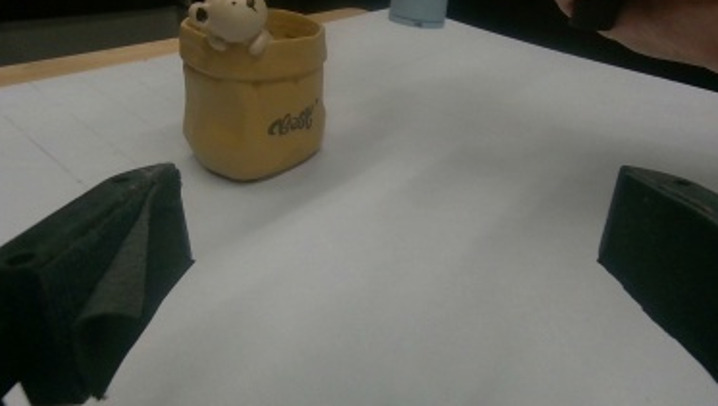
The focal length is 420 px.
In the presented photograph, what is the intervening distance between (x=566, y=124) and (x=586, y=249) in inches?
6.52

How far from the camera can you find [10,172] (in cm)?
23.4

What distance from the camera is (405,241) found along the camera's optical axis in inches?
8.38

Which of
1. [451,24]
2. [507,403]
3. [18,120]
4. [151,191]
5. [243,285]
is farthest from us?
[451,24]

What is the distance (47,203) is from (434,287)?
199 millimetres

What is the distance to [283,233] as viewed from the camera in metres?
0.211

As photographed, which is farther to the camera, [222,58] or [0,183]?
[0,183]

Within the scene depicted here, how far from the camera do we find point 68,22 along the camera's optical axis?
136.2 centimetres

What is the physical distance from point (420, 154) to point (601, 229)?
12.1 centimetres

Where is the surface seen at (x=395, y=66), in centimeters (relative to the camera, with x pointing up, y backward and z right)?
(13.9, -42.2, 3.7)

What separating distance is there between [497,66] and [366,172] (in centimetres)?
27.4

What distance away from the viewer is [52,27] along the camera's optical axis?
133.8 cm

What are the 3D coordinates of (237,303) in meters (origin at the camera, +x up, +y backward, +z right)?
(-0.042, -0.175, -0.050)

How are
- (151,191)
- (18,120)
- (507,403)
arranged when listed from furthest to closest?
(18,120), (507,403), (151,191)

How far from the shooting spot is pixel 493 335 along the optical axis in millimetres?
170

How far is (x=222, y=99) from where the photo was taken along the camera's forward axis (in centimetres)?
21.5

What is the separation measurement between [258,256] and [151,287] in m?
0.122

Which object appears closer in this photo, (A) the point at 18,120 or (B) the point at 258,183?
(B) the point at 258,183

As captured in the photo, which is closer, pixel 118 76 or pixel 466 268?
pixel 466 268

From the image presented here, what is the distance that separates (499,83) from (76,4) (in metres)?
1.513

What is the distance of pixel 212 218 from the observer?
0.216 m

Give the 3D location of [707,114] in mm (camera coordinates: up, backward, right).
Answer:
(87, -390, 341)

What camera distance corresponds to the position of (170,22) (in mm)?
1569
